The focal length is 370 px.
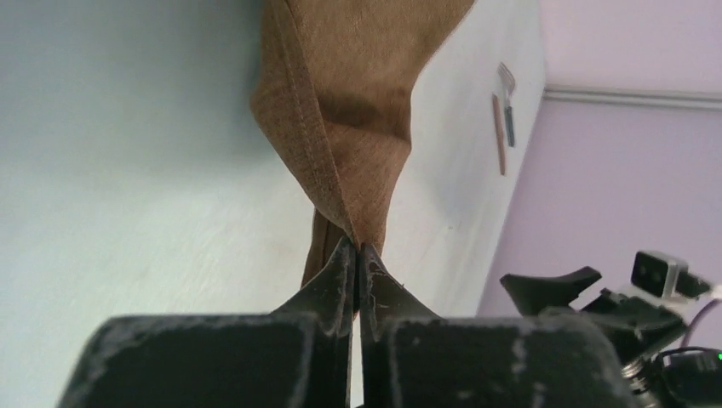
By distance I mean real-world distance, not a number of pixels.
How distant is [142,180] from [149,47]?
2.42 inches

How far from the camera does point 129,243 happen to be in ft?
0.580

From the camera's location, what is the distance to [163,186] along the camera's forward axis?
18.4cm

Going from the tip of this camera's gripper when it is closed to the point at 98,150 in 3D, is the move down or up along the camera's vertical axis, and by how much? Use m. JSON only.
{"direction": "up", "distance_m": 0.042}

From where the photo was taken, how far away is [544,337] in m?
0.033

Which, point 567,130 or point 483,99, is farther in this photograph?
point 567,130

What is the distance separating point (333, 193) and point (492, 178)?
0.609 meters

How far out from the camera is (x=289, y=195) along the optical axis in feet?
0.854

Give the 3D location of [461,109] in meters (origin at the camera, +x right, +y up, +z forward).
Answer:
(0.132, 0.128, 0.486)

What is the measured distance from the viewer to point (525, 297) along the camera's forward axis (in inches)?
15.81

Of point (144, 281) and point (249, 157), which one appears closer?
point (144, 281)

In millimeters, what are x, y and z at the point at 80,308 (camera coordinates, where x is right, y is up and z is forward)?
(-129, -47, 166)

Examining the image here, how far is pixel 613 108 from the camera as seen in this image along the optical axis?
2.833 feet

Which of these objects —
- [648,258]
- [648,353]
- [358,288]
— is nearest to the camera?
[358,288]

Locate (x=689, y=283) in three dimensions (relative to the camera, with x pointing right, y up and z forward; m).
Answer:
(0.328, -0.078, 0.364)

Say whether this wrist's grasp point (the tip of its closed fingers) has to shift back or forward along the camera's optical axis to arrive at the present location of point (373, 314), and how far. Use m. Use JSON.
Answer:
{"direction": "back", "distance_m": 0.073}

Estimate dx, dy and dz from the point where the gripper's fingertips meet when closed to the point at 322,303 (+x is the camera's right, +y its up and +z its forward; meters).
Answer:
(-0.008, -0.005, -0.066)

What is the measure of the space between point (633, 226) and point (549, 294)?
1.785 ft

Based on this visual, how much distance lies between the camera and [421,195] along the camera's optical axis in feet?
1.463

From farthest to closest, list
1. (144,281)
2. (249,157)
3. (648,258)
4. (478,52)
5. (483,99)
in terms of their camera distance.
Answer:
1. (483,99)
2. (478,52)
3. (648,258)
4. (249,157)
5. (144,281)

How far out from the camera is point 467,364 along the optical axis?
0.031m

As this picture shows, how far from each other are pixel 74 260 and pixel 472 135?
0.500m

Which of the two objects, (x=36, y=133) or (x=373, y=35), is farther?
(x=373, y=35)

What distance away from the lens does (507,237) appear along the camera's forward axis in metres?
0.907

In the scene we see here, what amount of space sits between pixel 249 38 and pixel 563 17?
0.703 m

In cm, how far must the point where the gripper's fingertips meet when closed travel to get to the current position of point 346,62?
10.6

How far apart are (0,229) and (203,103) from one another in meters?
0.099
